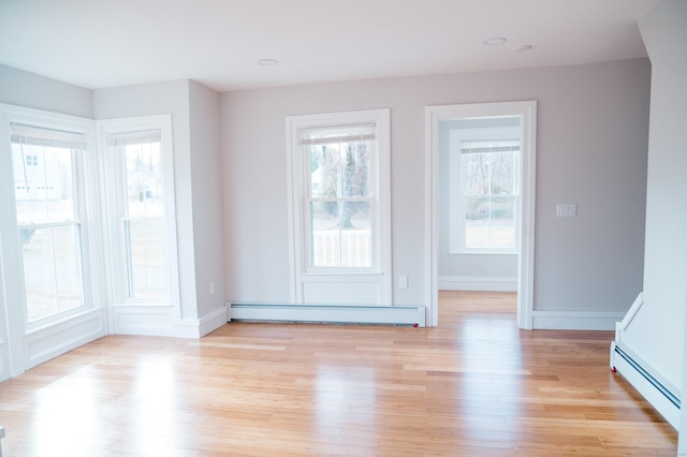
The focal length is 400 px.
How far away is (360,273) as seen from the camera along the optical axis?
425 centimetres

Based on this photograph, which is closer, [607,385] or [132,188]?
[607,385]

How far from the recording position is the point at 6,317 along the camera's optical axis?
3.19 meters

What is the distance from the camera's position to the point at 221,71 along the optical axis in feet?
12.0

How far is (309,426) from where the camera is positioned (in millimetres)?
2385

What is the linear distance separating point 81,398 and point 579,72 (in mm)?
4866

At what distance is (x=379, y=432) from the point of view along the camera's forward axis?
2.30 m

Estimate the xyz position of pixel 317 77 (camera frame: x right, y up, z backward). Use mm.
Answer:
(-257, 1474, -3949)

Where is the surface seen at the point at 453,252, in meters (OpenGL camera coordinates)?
(1.57, -0.35, -5.78)

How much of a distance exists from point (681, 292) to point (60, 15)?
401 cm

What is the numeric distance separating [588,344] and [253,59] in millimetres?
3787

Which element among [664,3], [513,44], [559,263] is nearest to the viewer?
[664,3]

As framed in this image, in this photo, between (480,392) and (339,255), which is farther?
(339,255)

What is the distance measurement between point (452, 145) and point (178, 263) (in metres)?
3.91

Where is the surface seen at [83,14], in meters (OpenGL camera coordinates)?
(-1.58, 1.30, -2.46)

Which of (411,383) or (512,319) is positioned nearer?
(411,383)

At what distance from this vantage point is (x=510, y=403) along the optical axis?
2.58 m

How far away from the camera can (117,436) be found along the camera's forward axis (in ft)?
7.67

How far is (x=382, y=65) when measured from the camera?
3.64 m

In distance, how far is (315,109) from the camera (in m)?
4.18

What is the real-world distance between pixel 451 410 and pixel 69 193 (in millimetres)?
3826

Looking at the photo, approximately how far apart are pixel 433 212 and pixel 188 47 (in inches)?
102

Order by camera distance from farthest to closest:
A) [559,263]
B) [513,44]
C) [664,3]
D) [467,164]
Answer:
[467,164] > [559,263] > [513,44] > [664,3]
